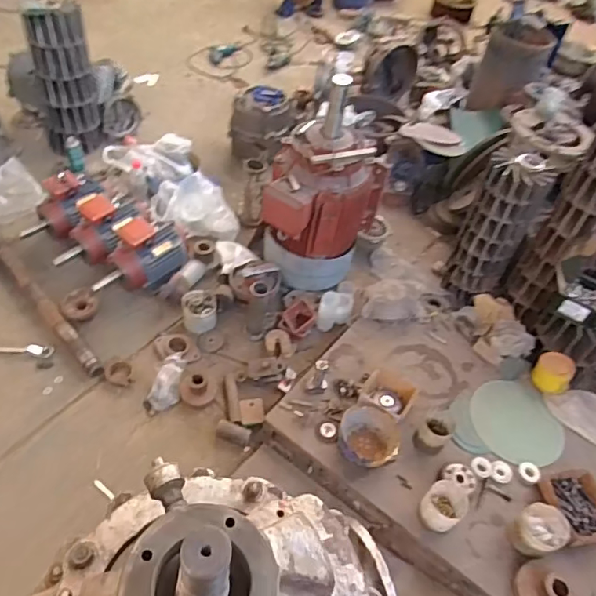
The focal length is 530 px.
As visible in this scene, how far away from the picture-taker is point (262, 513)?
65.8cm

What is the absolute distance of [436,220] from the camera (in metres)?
2.305

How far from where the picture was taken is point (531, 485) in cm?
150.2

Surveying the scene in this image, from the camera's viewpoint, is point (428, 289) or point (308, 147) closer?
point (308, 147)

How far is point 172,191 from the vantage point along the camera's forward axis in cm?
211.4

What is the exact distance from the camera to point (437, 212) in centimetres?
231.2

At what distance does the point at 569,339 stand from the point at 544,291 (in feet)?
0.642

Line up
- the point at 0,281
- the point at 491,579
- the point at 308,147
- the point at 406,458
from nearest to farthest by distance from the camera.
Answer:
the point at 491,579 → the point at 406,458 → the point at 308,147 → the point at 0,281

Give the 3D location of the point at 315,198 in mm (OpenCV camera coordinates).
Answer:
(56, -313, 1662)

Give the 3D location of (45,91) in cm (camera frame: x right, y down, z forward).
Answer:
(-108.7, -88.8, 226.5)

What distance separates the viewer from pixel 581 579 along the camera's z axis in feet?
4.459

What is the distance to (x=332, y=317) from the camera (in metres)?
1.877

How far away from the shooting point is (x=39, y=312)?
177.7 cm

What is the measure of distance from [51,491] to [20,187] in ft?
4.304

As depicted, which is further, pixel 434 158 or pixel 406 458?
pixel 434 158

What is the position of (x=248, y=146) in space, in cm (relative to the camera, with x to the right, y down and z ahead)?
(-22.8, -69.4, 241.2)

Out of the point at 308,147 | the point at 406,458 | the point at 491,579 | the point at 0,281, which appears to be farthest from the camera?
the point at 0,281

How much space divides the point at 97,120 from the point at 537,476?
90.62 inches

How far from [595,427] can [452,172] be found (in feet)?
4.029

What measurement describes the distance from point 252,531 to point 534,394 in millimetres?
1415

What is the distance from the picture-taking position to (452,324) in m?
1.880

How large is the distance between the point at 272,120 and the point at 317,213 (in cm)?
86.8

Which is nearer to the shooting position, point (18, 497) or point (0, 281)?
point (18, 497)
